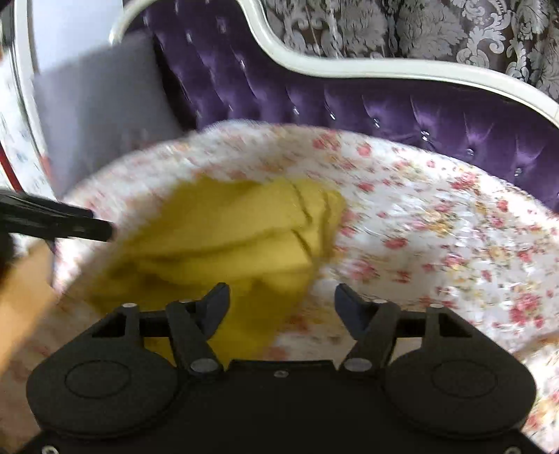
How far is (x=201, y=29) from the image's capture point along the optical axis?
50.5 centimetres

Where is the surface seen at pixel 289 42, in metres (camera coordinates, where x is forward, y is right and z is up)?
(0.495, 0.016, 0.442)

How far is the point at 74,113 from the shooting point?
40.5 cm

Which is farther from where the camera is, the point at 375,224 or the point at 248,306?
the point at 375,224

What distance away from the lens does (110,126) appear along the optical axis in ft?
1.523

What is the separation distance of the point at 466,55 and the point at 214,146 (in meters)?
0.514

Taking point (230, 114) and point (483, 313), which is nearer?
point (483, 313)

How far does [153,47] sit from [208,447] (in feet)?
2.527

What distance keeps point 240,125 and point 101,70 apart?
392mm

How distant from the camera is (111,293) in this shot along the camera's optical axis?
0.660 feet

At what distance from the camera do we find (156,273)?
215mm

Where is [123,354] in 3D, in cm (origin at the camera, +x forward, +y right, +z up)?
(5.3, -4.1, -3.2)

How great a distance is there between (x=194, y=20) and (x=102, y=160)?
43.4 centimetres

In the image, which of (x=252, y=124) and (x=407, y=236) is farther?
(x=252, y=124)

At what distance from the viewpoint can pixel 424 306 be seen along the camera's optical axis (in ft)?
0.606

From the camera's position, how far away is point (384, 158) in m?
0.385

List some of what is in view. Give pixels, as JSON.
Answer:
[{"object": "garment", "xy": [227, 238]}]

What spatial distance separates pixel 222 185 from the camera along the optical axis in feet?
1.072
